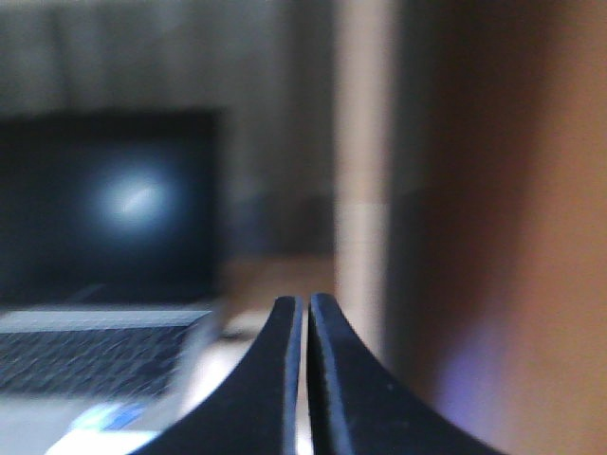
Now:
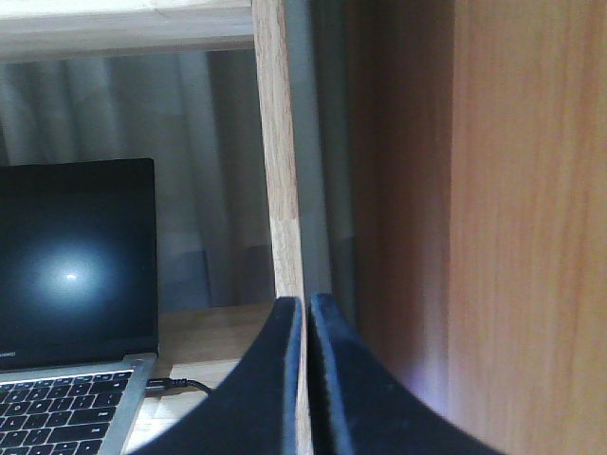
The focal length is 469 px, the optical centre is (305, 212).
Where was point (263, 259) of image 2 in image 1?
[321, 210]
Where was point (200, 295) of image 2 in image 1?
[259, 242]
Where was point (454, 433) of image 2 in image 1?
on the gripper
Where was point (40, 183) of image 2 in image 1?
[110, 129]
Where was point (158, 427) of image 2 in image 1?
[222, 371]
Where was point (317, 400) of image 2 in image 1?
on the gripper
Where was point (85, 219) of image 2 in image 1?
[153, 167]
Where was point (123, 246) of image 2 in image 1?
[189, 196]
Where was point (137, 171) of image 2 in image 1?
[202, 120]
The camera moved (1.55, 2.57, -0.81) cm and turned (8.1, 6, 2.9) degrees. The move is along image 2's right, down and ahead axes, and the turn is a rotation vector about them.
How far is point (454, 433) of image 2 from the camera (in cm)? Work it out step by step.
Same point in image 1: it moves with the camera, so can't triangulate
Estimated depth ≈ 6.3 cm
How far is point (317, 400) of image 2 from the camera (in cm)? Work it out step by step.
Same point in image 1: it moves with the camera, so can't triangulate
Estimated depth ≈ 9.3 cm
